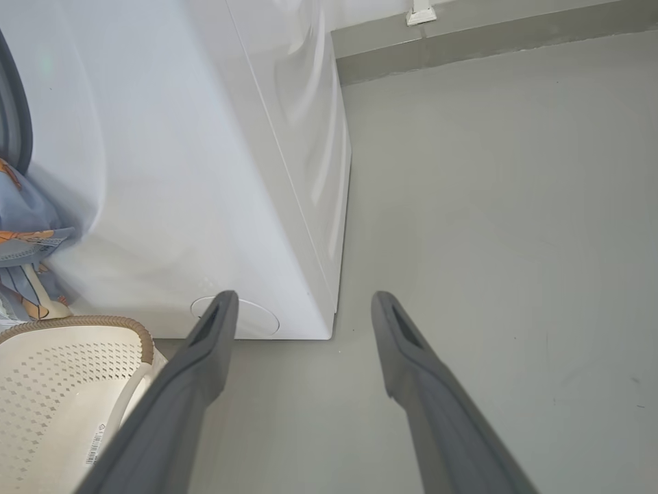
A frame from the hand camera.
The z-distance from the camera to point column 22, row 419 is forty centimetres.
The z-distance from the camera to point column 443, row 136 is sixty-three centimetres.
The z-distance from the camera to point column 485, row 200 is fifty-one centimetres.
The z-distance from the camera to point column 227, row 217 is twenty-five centimetres.
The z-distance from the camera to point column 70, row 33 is sixteen centimetres.
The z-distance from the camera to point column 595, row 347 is thirty-six centimetres.
